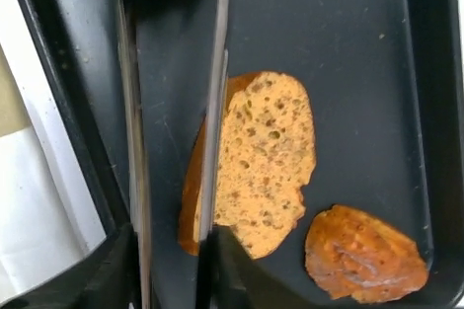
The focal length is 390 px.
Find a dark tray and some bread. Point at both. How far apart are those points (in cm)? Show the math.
Dark tray: at (357, 23), depth ≈ 23.9 cm
Bread: at (357, 258), depth ≈ 24.0 cm
Gap across the image ≈ 14.6 cm
Depth gap = 24.0 - 23.9 = 0.1 cm
Total distance = √(gap across the image² + depth gap²) = √(14.6² + 0.1²) = 14.6 cm
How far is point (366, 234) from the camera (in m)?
0.244
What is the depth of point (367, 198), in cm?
27.0
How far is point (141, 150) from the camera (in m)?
0.214
